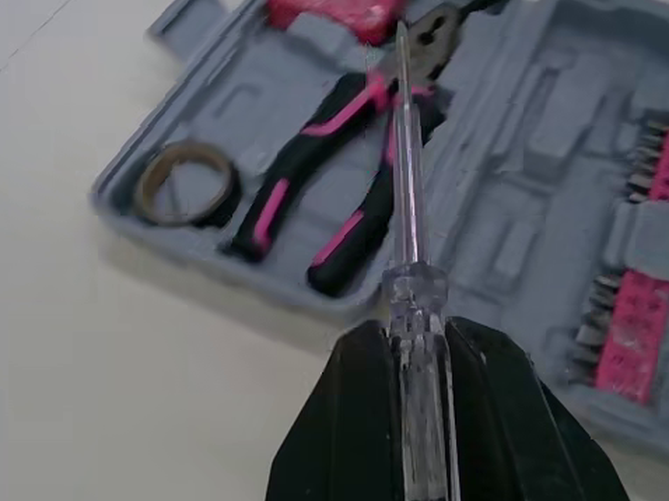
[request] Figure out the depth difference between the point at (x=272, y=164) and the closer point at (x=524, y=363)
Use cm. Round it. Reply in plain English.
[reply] By about 15 cm.
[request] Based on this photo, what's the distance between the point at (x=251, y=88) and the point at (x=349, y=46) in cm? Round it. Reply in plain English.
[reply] The distance is about 5 cm.
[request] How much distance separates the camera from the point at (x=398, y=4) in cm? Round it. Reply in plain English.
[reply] About 26 cm.
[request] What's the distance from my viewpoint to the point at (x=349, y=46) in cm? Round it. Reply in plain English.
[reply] Its depth is about 25 cm.
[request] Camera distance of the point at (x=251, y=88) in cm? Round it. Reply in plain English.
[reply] Maybe 26 cm.
